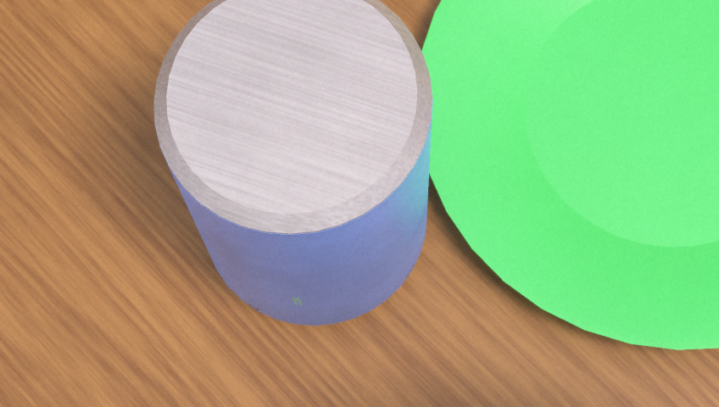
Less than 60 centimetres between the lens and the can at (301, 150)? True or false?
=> true
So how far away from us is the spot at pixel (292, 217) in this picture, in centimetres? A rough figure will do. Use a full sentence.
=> The z-distance from the camera to the spot at pixel (292, 217) is 36 centimetres.
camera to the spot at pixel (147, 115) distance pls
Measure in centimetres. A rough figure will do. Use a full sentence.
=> The z-distance from the camera to the spot at pixel (147, 115) is 49 centimetres.
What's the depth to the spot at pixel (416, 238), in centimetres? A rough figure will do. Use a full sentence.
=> The estimated depth of the spot at pixel (416, 238) from the camera is 44 centimetres.
